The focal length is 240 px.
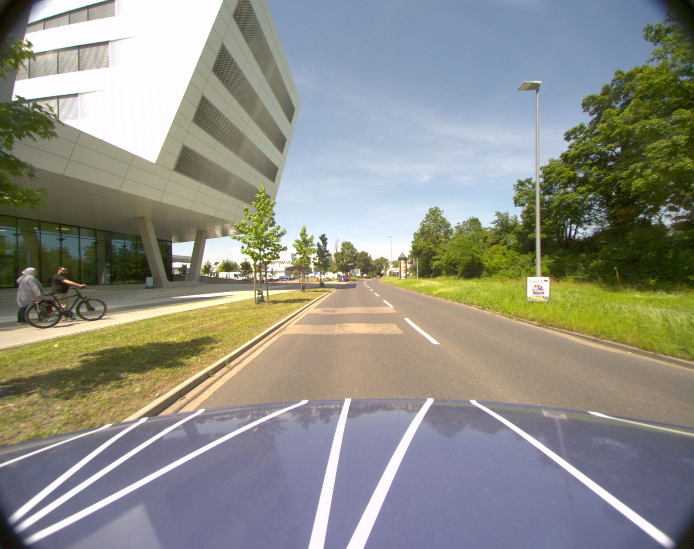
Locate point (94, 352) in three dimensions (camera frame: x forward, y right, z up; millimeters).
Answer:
(4922, -5131, -1508)

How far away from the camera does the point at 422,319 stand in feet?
27.0

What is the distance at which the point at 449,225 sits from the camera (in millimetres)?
56616

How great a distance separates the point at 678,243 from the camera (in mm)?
15440

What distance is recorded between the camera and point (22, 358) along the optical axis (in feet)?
15.2

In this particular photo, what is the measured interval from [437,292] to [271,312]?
1128 cm

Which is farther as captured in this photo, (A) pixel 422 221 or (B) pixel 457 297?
(A) pixel 422 221

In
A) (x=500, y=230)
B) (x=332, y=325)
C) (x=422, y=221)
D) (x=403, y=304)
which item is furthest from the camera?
(x=422, y=221)

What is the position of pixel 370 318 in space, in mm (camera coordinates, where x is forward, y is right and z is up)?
(8386, 780, -1418)

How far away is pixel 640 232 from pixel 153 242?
3853 centimetres

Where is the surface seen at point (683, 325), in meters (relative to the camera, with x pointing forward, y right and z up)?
(4.86, 6.69, -0.96)

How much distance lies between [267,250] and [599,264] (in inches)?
981

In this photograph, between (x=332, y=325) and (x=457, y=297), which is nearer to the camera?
(x=332, y=325)

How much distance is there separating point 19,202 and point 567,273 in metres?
30.5

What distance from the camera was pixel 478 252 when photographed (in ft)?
118

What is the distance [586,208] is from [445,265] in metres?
27.4

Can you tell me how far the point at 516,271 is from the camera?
28.8 metres

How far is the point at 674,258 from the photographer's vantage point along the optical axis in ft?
49.1

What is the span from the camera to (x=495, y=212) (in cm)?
3879

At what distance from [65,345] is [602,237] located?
35.8 meters

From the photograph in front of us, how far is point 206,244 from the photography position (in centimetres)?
3018

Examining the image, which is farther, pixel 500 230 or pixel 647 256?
pixel 500 230

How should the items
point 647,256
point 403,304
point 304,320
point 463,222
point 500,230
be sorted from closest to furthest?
1. point 304,320
2. point 403,304
3. point 647,256
4. point 500,230
5. point 463,222
